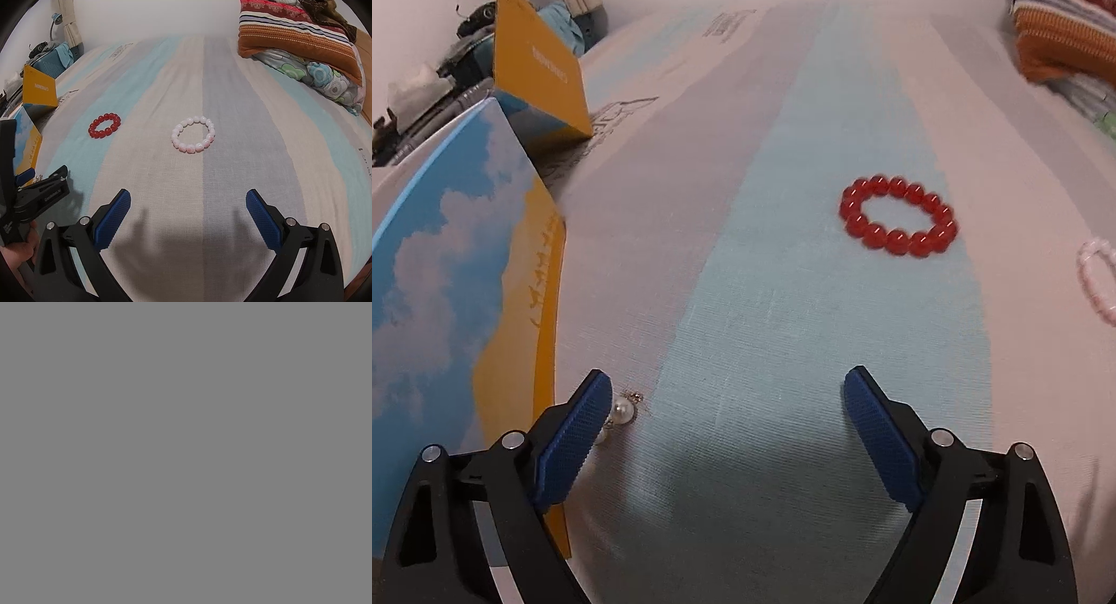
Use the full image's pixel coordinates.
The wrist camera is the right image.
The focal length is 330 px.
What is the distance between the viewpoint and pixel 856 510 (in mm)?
100

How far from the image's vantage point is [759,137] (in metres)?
0.254

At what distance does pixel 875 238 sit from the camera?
0.549 ft

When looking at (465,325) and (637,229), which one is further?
(637,229)

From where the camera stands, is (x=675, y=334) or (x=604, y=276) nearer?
(x=675, y=334)

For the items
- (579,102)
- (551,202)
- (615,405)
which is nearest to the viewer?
(615,405)

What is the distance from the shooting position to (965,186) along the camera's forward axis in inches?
7.45

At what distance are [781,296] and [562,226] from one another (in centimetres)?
17.0

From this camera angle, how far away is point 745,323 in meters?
0.152

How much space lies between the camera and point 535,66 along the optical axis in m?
0.177

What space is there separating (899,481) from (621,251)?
18.9cm

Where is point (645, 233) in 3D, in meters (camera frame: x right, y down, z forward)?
(-0.063, -0.044, 0.200)

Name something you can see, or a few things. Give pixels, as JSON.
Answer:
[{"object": "red bead bracelet", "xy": [899, 217]}, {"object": "open blue-and-yellow box", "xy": [432, 312]}]

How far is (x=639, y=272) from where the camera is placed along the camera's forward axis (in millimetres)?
181

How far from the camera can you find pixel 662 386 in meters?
0.140

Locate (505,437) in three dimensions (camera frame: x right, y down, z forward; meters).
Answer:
(-0.065, 0.038, 0.067)

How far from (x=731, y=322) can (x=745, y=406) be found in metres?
0.042
